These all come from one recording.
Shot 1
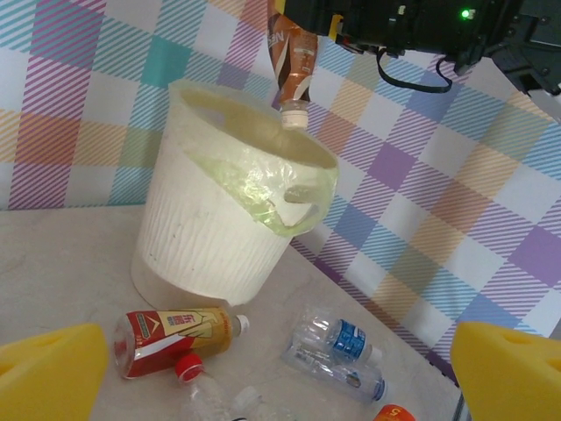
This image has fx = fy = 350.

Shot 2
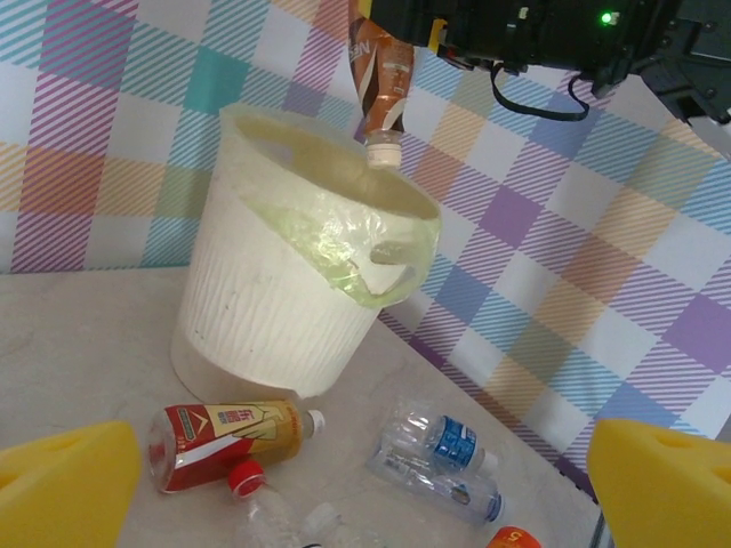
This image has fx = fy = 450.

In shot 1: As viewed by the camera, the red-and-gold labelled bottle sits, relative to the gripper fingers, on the left.
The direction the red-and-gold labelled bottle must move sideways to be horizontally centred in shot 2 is right.
